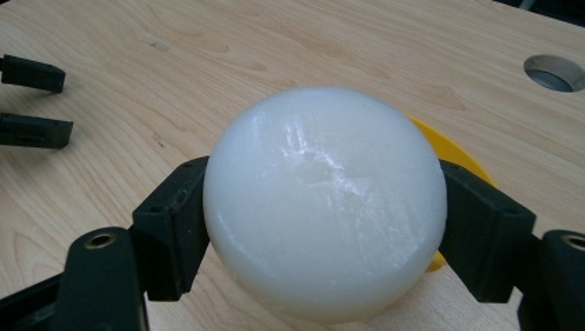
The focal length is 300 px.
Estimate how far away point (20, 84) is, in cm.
25.4
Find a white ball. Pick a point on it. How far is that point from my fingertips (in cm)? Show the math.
Where the fingertips would meet: at (315, 182), depth ≈ 11.2 cm
White ball: at (326, 195), depth ≈ 7.0 cm
Ahead = object depth - fingertip depth = 7.0 - 11.2 = -4.2 cm
Right of the fingertips ≈ -0.1 cm
Down from the fingertips ≈ 0.0 cm
Straight-line distance = √(ahead² + right² + down²) = √((-4.2)² + (-0.1)² + 0.0²) = 4.2 cm
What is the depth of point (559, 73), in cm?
27.7
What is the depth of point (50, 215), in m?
0.204
